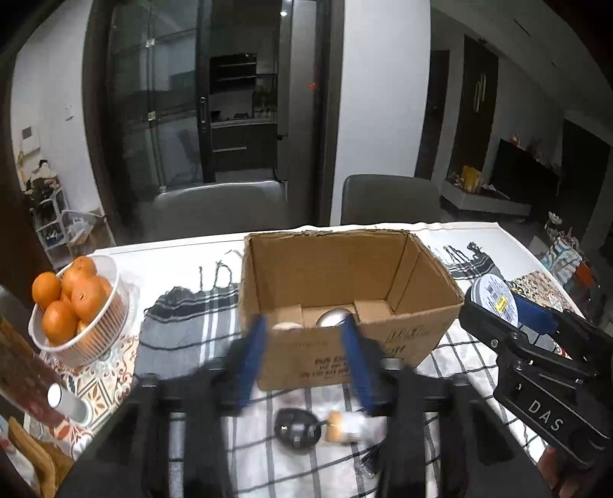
Operator: How far into the scene is the point at (488, 158), counting from the camera?
A) 392.8 centimeters
B) 215.3 centimeters
C) 118.0 centimeters
D) 64.7 centimeters
Robot: B
Operator: What's the depth to the small white bottle @ (353, 425)?
A) 41.4 centimeters
B) 20.9 centimeters
C) 29.4 centimeters
D) 14.9 centimeters
Robot: B
Operator: How far off is the point at (439, 315) from whoever took this picture?
A) 67.8 centimeters
B) 19.9 centimeters
C) 36.8 centimeters
Robot: B
Operator: Which one's further back, the open cardboard box @ (345, 291) or the point at (301, 84)?
A) the open cardboard box @ (345, 291)
B) the point at (301, 84)
Robot: B
Operator: distance from camera to the point at (145, 172)?
A) 56.3 centimeters
B) 118.7 centimeters
Robot: B
